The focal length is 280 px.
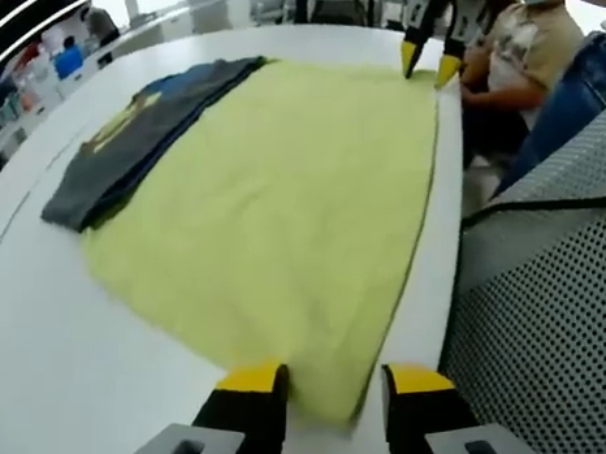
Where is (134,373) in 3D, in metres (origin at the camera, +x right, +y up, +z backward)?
(-0.107, -0.086, -0.128)

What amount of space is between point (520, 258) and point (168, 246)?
224mm

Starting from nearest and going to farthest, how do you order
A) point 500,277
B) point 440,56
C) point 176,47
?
point 500,277
point 440,56
point 176,47

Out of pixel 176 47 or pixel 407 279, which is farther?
pixel 176 47

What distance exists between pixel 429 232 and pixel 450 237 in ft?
0.046

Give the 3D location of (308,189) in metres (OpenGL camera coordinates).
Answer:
(0.004, 0.026, -0.191)

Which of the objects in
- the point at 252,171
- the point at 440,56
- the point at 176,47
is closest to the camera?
the point at 252,171

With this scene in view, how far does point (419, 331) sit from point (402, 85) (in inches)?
10.98

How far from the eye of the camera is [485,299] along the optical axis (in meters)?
0.129

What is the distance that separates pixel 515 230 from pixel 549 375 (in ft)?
0.275

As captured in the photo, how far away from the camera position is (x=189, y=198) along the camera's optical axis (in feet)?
0.677

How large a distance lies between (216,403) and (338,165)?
0.571 ft

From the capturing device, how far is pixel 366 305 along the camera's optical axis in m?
0.137

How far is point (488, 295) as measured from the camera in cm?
12.9

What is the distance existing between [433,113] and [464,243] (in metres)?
0.151

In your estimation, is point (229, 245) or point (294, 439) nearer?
point (294, 439)

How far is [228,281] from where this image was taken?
156 mm

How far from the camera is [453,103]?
10.03 inches

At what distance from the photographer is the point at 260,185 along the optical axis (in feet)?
0.659

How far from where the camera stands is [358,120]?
0.783ft

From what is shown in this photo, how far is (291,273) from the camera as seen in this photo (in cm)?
15.4

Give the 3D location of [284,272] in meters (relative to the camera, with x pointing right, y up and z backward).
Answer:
(-0.011, -0.026, -0.155)

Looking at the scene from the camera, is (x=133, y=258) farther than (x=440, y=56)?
No
